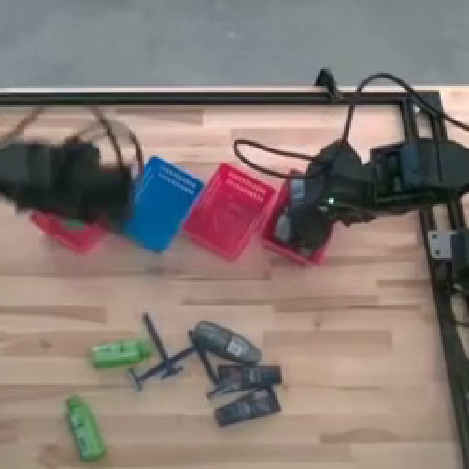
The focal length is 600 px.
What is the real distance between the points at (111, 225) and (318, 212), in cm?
29.9
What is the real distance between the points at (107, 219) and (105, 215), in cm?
0.6
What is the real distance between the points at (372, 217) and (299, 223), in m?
0.10
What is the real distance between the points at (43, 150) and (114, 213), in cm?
19.2
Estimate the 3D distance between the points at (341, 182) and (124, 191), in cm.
27.1
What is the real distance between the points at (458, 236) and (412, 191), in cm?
30.2
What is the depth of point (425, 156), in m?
0.68
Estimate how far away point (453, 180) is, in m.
0.66
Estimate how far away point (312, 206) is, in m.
0.82
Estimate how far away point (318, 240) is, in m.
0.82
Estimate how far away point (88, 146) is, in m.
0.87
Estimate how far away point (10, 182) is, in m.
0.70
